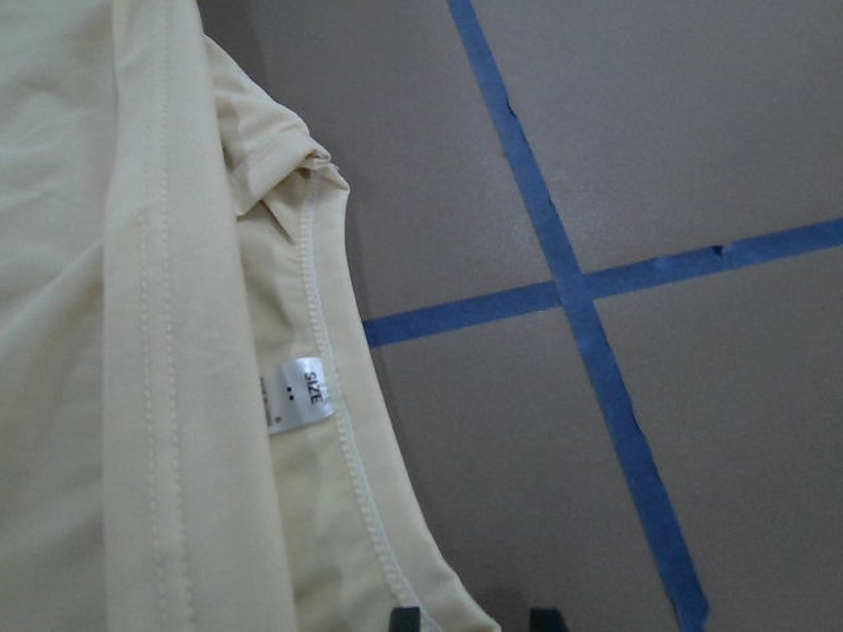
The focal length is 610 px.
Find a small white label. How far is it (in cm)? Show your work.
Pixel: (300, 393)
Endpoints: (288, 361), (301, 427)
Size in the image = sqrt((301 - 288)**2 + (427 - 361)**2) = 67 px
Physical size ~ 2.1 cm
Depth = focal length * physical size / size in the image = 610 * 2.1 / 67 = 19.1 cm
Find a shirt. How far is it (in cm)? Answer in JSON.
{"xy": [79, 331], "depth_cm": 19.4}
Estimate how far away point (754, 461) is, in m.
0.17
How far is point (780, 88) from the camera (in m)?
0.24
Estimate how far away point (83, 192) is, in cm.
22.1
